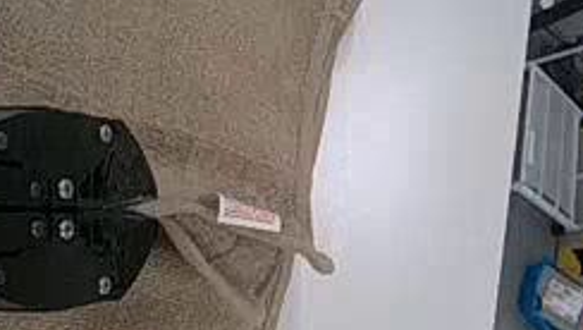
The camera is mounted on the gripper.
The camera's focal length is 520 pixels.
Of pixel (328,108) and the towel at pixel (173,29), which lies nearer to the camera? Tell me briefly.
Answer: the towel at pixel (173,29)
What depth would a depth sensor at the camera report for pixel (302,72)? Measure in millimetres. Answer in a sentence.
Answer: The camera is 295 mm from pixel (302,72).
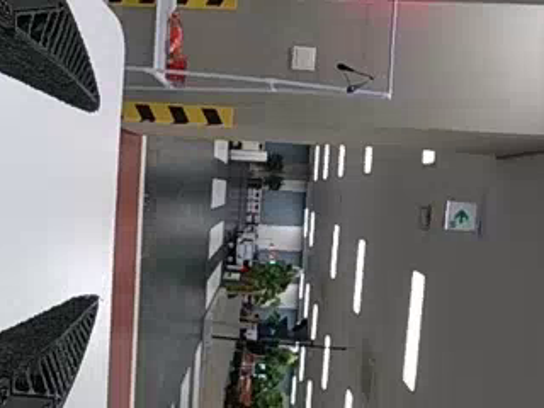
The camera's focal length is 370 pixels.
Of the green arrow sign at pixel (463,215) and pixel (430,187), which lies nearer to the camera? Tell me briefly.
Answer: the green arrow sign at pixel (463,215)
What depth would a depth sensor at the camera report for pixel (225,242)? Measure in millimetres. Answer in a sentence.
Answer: The camera is 8700 mm from pixel (225,242).
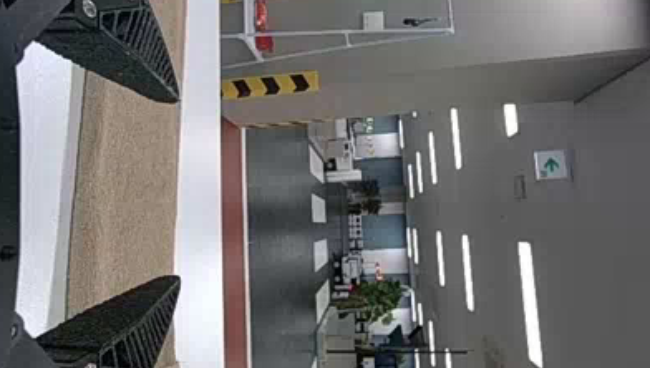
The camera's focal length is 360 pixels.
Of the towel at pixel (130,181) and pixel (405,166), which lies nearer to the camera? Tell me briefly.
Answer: the towel at pixel (130,181)
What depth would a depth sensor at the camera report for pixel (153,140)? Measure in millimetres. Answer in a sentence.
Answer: The camera is 433 mm from pixel (153,140).
